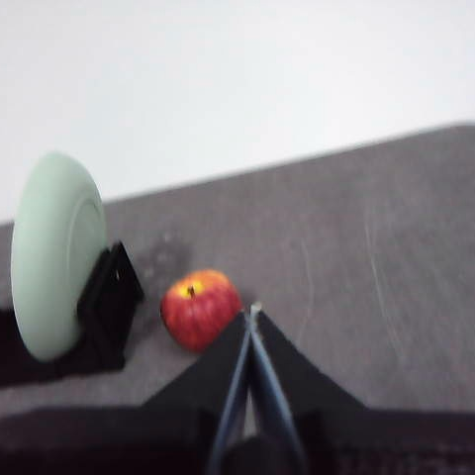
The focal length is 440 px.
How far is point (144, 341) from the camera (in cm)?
46.2
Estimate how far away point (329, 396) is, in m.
0.08
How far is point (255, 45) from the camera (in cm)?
68.9
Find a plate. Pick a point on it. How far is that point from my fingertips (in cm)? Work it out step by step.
Where the fingertips would meet: pixel (251, 322), depth: about 13.4 cm
Plate: pixel (58, 239), depth: about 36.1 cm
Ahead = object depth - fingertip depth = 36.1 - 13.4 = 22.7 cm
Right of the fingertips: about -15.6 cm
Down from the fingertips: about -2.3 cm
Total distance = sqrt(ahead^2 + right^2 + down^2) = sqrt(22.7^2 + (-15.6)^2 + (-2.3)^2) = 27.6 cm
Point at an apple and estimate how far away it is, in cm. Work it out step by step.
Location: (199, 306)
Opposite edges: (171, 334), (227, 278)
Size in pixels = sqrt((227 - 171)^2 + (334 - 278)^2) = 79 px
Physical size: about 7.2 cm
Depth = focal length * physical size / size in pixels = 440 * 7.2 / 79 = 40.1 cm
